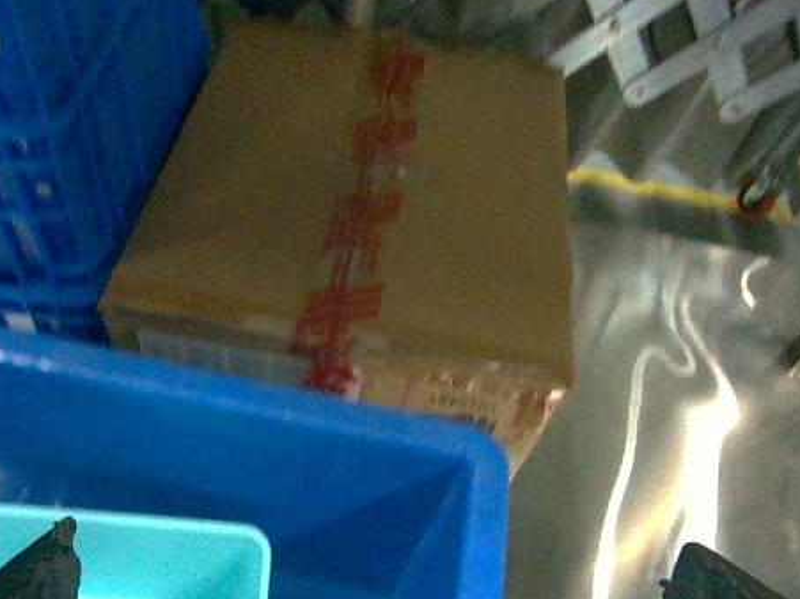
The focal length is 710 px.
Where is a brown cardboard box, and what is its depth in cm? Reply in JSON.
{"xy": [227, 263], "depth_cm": 59.1}
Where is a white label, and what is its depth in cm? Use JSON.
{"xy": [270, 367], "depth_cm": 58.3}
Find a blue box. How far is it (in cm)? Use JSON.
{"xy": [376, 505], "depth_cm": 34.6}
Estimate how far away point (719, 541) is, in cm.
71.3
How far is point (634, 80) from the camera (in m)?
0.85
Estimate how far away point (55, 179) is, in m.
0.49
